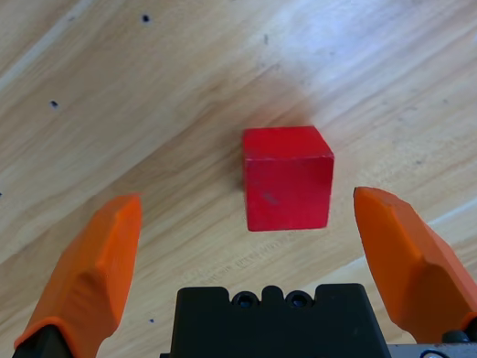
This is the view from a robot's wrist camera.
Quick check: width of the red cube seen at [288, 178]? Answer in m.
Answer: About 0.041m.
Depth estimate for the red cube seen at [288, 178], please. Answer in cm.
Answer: About 16.6cm.
